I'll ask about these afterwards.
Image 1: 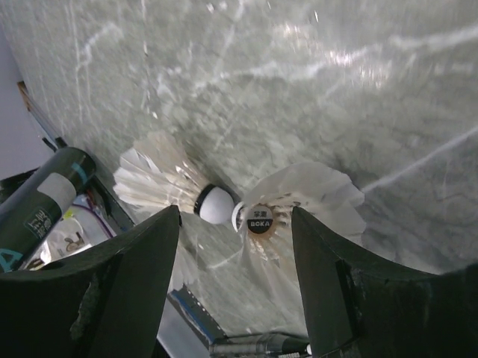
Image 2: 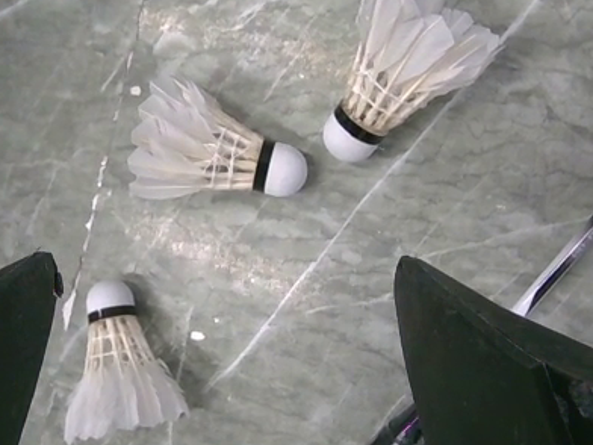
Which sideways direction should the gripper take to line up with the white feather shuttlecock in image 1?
right
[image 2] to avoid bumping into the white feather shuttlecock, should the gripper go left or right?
right
